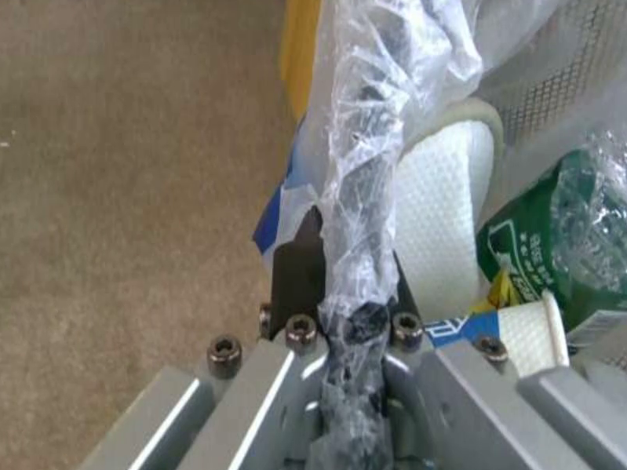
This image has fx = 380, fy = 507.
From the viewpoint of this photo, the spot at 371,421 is 10.2 cm away.
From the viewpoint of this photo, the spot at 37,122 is 57.8 cm away.
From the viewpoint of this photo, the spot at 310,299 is 11.8 cm away.
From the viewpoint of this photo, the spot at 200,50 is 75.6 cm away.
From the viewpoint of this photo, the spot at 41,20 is 68.8 cm away.
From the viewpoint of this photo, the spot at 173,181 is 58.9 cm away.
